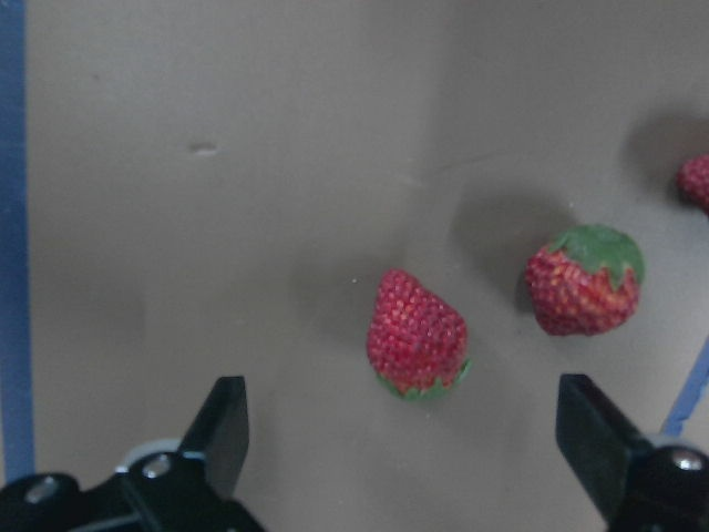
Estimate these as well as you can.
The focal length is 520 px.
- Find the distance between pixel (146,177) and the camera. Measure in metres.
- Approximately 0.142 meters.
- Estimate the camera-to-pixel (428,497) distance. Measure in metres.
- That's 0.203 meters.
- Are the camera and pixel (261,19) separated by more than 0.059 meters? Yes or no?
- yes
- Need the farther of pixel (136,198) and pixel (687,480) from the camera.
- That's pixel (136,198).
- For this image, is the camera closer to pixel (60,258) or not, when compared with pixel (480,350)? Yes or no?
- yes
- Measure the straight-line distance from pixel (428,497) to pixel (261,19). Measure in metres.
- About 0.177 meters.
